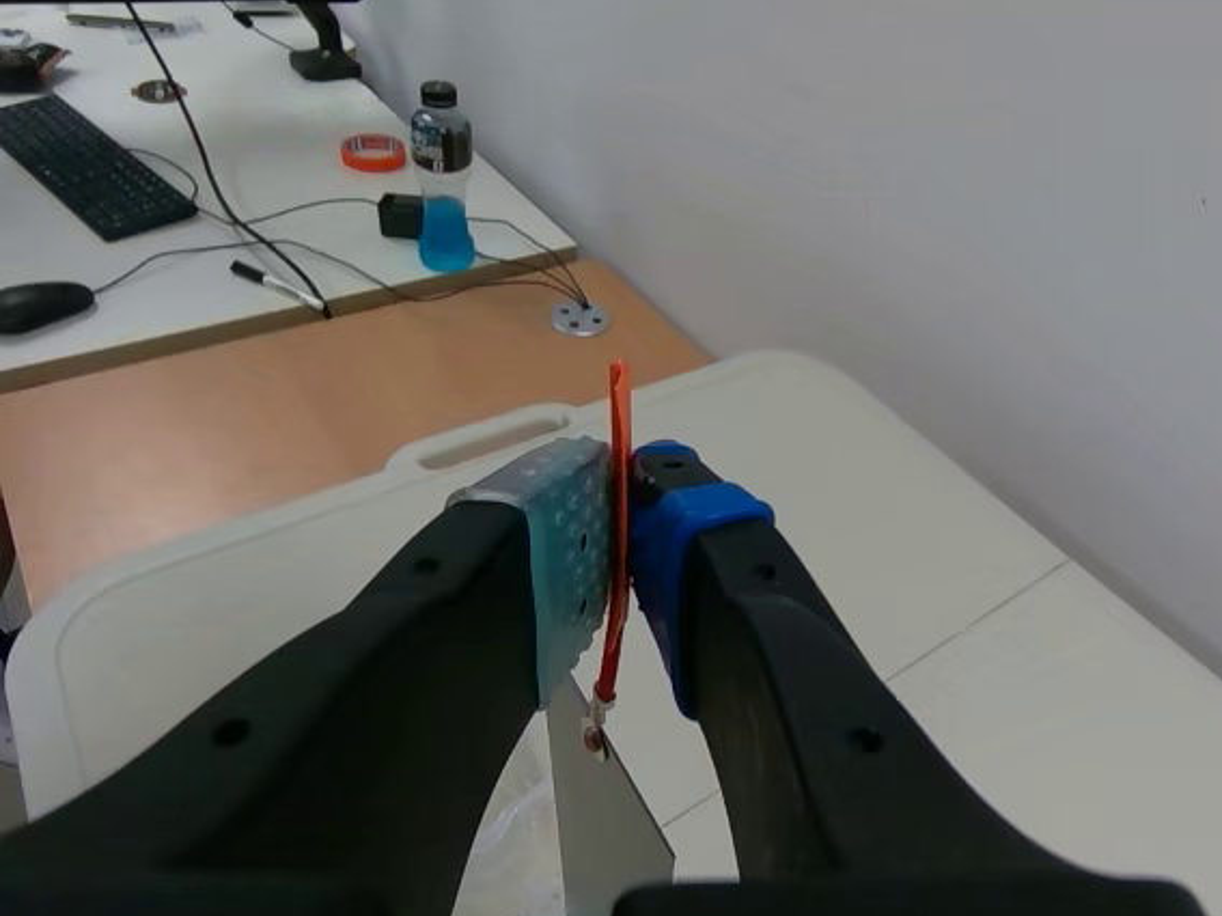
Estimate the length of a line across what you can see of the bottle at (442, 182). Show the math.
Real size ~ 22.8 cm
Opposite edges: (439, 80), (446, 270)
Apparent size = sqrt((446 - 439)**2 + (270 - 80)**2) = 190 px
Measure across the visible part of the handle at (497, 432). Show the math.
Real size ~ 13.2 cm
Opposite edges: (389, 469), (575, 407)
Apparent size = sqrt((575 - 389)**2 + (469 - 407)**2) = 196 px
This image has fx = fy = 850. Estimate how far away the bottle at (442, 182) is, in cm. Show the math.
Depth = focal length * real size / apparent size = 850 * 22.8 / 190 = 102.0 cm
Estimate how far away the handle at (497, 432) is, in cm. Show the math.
Depth = focal length * real size / apparent size = 850 * 13.2 / 196 = 57.2 cm
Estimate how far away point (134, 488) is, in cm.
75.7
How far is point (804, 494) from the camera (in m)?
0.566
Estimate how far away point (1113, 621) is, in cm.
52.4
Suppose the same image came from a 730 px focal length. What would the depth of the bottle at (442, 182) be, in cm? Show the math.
Depth = focal length * real size / apparent size = 730 * 22.8 / 190 = 87.6 cm
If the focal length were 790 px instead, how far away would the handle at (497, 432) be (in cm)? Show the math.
Depth = focal length * real size / apparent size = 790 * 13.2 / 196 = 53.2 cm
